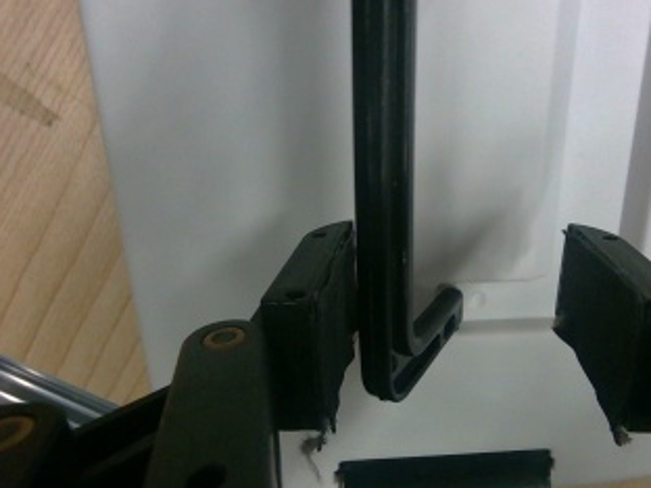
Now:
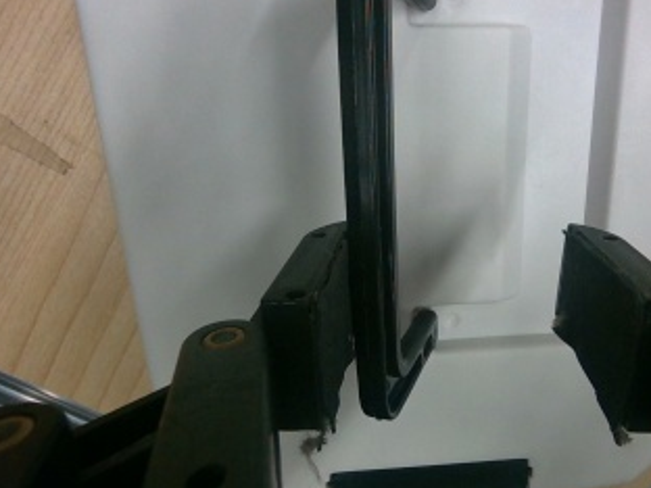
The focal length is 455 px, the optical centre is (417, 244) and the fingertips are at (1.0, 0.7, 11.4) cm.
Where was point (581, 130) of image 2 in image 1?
[628, 94]
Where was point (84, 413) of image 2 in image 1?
[72, 395]
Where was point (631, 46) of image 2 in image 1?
out of view
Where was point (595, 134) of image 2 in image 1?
[644, 100]
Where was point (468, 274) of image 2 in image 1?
[497, 251]
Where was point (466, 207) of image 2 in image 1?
[497, 184]
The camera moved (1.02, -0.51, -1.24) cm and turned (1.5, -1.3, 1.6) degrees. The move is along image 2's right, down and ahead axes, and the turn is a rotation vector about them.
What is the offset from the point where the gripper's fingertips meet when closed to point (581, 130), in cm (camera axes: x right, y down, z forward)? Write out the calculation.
Same point in image 1: (628, 94)
Lens distortion: small
With the camera's turn undone = (628, 94) rotated by (-1.5, 1.3, -1.6) degrees = (635, 100)
Disparity in x = 635 - 581 = 54 px
Pixels from centre = 635 - 417 = 218 px
Depth = (focal length × move right - pixels from centre × move ahead) / disparity = (455 × 1.02 - 218 × (-1.24)) / 54 = (464.1 - (-270.32)) / 54 = 734.42 / 54 = 13.6 cm
Right of the camera = (x - centre x) × depth / focal length = (581 - 417) × 13.6 / 455 = 4.9 cm
Down from the camera = (y - centre y) × depth / focal length = (130 - 244) × 13.6 / 455 = -3.4 cm
From the fingertips = (right, down, depth) - fingertips = (4.9, -3.4, 13.6) - (1.0, 0.7, 11.4) = (3.9, -4.1, 2.2) cm
Would closing now pinch that exact spot? no
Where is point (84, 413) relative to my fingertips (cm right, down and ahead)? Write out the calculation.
Same point in image 1: (72, 395)
Lens distortion: small
With the camera's turn undone = (72, 395) rotated by (-1.5, 1.3, -1.6) degrees = (89, 415)
Disparity in x = 89 - 84 = 5 px, too small to triangulate
Estimated depth ≈ 16.8 cm
Right of the camera ≈ -12.5 cm
Down from the camera ≈ 6.3 cm
From the fingertips = (right, down, depth) - fingertips = (-12.5, 6.3, 16.8) - (1.0, 0.7, 11.4) = (-13.5, 5.6, 5.4) cm
Would closing now pinch that exact spot? no
